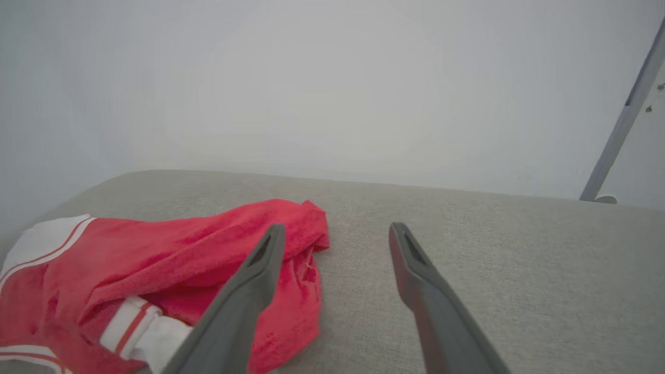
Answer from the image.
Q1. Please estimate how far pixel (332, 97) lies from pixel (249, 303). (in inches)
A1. ~19.9 in.

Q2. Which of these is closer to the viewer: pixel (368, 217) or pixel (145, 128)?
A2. Pixel (368, 217).

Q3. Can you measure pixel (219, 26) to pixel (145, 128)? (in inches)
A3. ~15.2 in.

